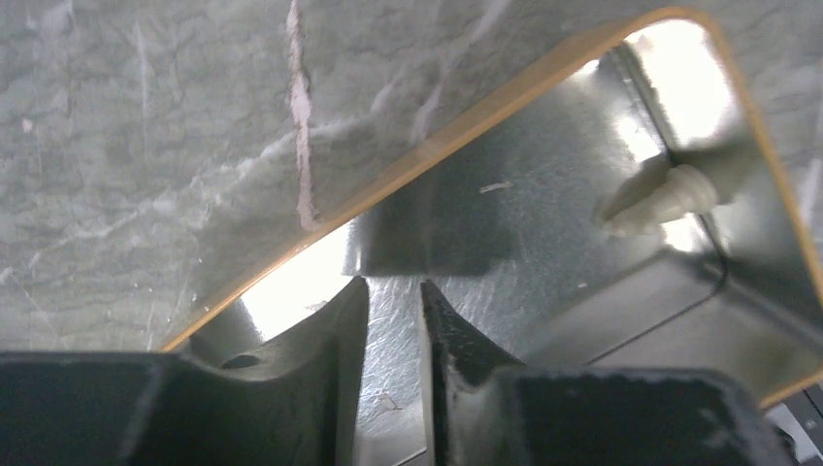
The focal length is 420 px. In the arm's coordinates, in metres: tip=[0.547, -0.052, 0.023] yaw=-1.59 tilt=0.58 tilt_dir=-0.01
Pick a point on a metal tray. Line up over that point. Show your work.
Metal tray: pixel (693, 296)
Spot straight below the gripper: (394, 273)
Gap right in the picture ~ 0.116 m
Gap up in the picture ~ -0.009 m
Picture right, in the arm's axes = (cos(yaw), sin(yaw)) = (cos(-1.59), sin(-1.59)) = (-0.019, -1.000)
Picture up, in the arm's axes = (-sin(yaw), cos(yaw)) = (1.000, -0.019)
Move = gap right * picture right + gap up * picture up = 0.116 * (-0.019, -1.000) + (-0.009) * (1.000, -0.019) = (-0.011, -0.116) m
Target = tip + move = (0.547, -0.052) + (-0.011, -0.116) = (0.536, -0.168) m
Length of the move = sqrt((-0.011)**2 + (-0.116)**2) = 0.117 m
Lined up to begin with (within 0.02 m)? 0.117 >= 0.02, so no
